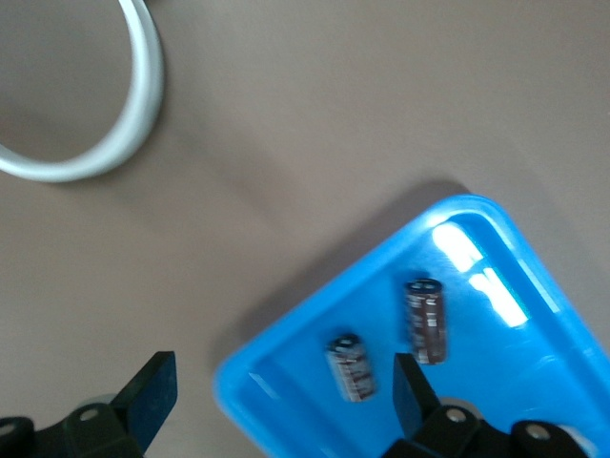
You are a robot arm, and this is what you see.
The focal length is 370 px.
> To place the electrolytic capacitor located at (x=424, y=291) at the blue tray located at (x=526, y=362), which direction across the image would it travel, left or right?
right
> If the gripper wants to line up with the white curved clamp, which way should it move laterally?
left
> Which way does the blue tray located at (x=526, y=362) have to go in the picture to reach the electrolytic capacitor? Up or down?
up
